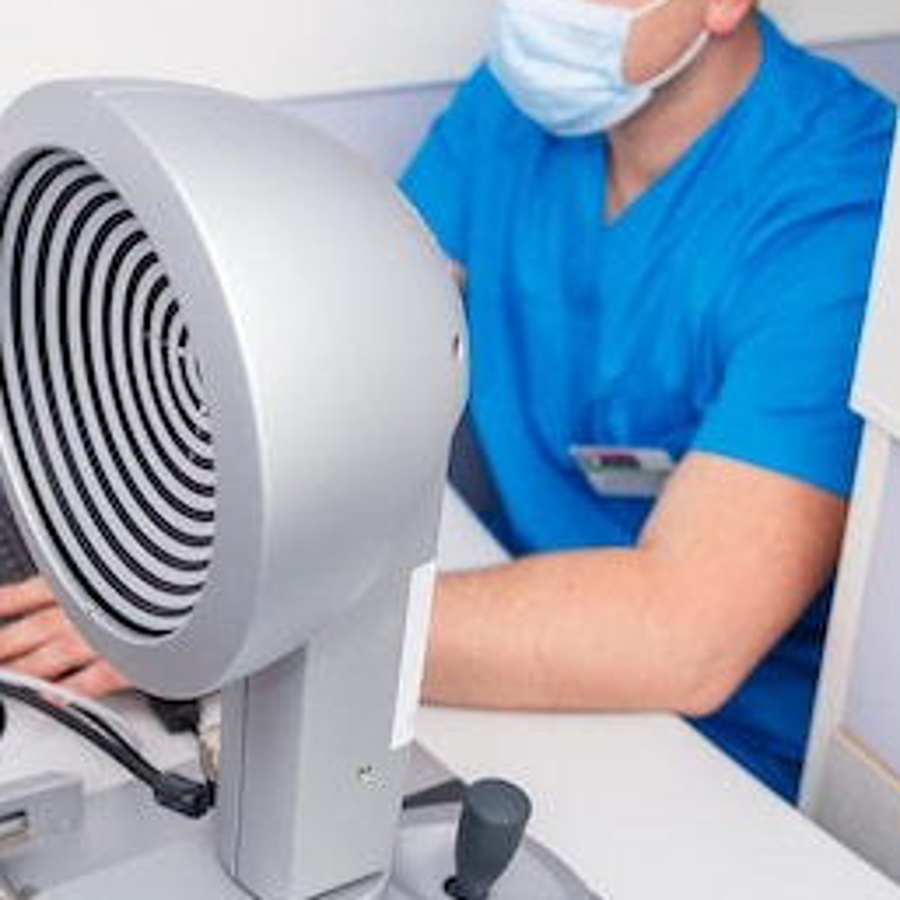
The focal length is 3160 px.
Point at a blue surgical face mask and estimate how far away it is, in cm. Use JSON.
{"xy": [579, 54], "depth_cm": 213.3}
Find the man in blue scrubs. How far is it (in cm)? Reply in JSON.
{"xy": [639, 295], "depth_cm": 217.9}
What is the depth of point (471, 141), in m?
2.317
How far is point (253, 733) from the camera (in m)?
1.520
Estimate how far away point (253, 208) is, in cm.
138.2
